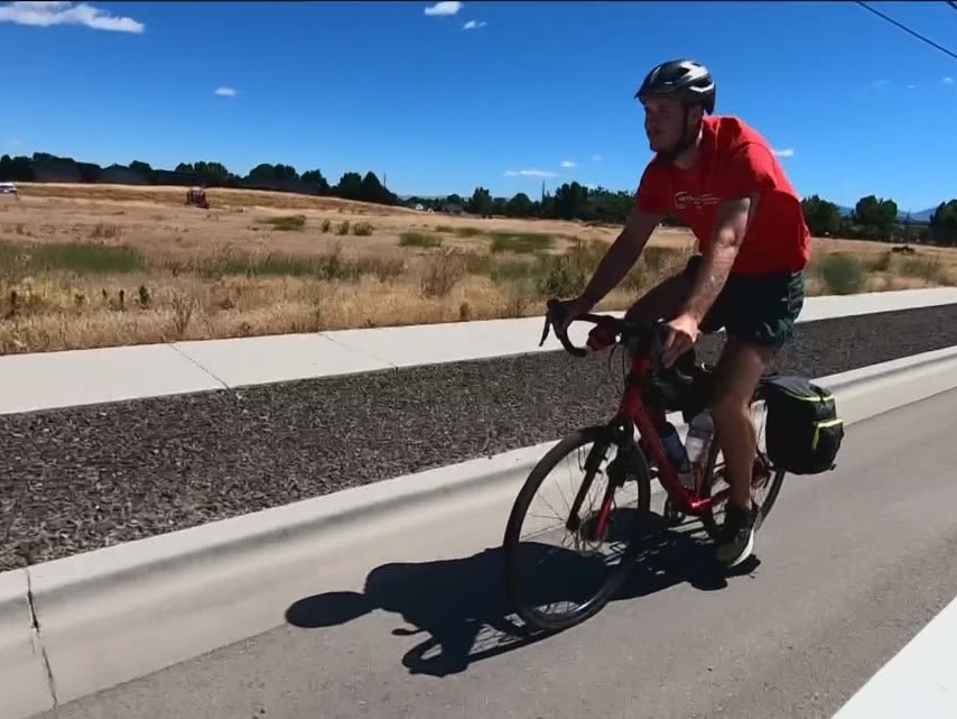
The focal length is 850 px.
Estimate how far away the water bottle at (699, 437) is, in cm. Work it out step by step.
Edges: (705, 408), (695, 464)
Real size ≈ 25.6 cm
Apparent size = √((705 − 695)² + (464 − 408)²) = 57 px
Depth = focal length × real size / apparent size = 850 × 25.6 / 57 = 381.8 cm
